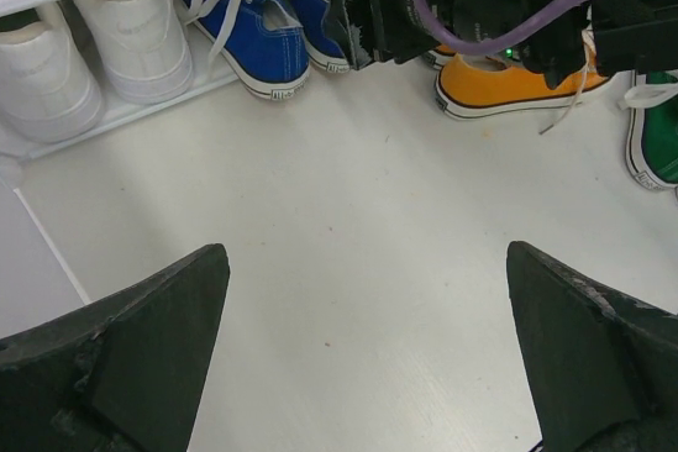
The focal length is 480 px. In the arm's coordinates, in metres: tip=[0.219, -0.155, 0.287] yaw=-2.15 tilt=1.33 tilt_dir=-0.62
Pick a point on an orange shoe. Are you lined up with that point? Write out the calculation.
Orange shoe: pixel (506, 88)
Spot straight below the gripper: (306, 357)
Gap right in the image ~ 0.194 m
Gap up in the image ~ 0.267 m
Image right, in the arm's axes = (cos(yaw), sin(yaw)) = (cos(-2.15), sin(-2.15)) = (-0.547, -0.837)
Image up, in the arm's axes = (-sin(yaw), cos(yaw)) = (0.837, -0.547)
Move = gap right * image right + gap up * image up = 0.194 * (-0.547, -0.837) + 0.267 * (0.837, -0.547) = (0.117, -0.308) m
Goal = tip + move = (0.219, -0.155) + (0.117, -0.308) = (0.336, -0.463) m
Distance to move = sqrt(0.117**2 + (-0.308)**2) = 0.329 m
Lined up (within 0.02 m)? 0.329 >= 0.02, so no
